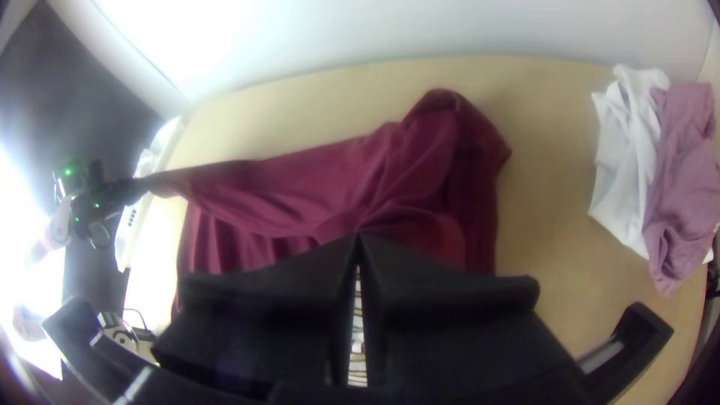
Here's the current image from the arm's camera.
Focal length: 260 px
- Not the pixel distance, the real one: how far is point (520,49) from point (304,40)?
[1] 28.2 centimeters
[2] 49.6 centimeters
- 2
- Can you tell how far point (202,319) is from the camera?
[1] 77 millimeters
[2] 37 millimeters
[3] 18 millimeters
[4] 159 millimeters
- 2
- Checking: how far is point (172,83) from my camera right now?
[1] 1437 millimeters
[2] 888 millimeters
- 2
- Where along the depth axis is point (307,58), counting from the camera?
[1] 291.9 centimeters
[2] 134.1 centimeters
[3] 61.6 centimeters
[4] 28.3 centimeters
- 3
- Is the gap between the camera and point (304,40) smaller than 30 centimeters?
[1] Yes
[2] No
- 2
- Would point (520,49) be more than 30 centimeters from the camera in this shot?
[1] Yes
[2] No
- 1
